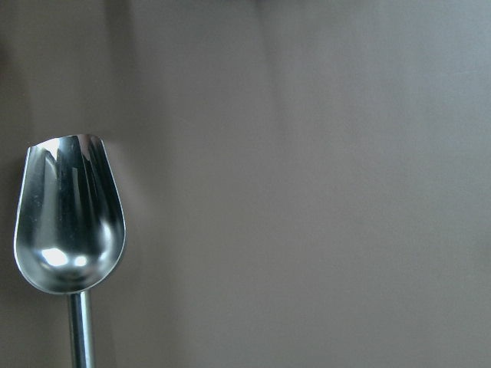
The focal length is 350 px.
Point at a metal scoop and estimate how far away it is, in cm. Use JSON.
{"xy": [70, 231], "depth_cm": 32.9}
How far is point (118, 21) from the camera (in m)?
0.354
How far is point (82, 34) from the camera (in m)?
0.352
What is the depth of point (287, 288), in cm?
36.0
